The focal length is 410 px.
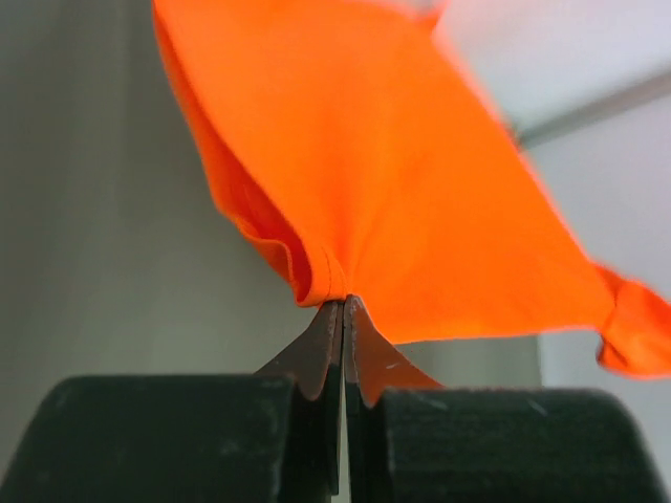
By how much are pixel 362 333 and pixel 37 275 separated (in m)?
0.375

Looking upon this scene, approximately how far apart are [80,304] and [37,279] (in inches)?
1.59

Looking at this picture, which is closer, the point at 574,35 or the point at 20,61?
the point at 20,61

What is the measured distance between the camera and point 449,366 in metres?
0.648

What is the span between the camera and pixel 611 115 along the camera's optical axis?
802 mm

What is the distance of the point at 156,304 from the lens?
0.413m

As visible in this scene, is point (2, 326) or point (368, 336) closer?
point (368, 336)

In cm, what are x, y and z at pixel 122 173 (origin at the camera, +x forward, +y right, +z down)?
(41.4, -22.3, -8.0)

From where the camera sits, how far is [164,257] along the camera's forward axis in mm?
424

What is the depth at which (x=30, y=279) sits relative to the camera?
354 millimetres

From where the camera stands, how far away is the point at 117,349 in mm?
385

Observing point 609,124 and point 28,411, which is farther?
point 609,124

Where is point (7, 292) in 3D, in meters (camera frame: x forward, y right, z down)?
(0.344, -0.283, 0.035)

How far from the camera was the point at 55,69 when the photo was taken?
0.394 metres

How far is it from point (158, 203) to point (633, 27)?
0.735 m

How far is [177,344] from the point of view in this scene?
0.417 metres

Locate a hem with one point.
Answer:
[333, 287]

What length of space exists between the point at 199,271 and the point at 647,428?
773 millimetres
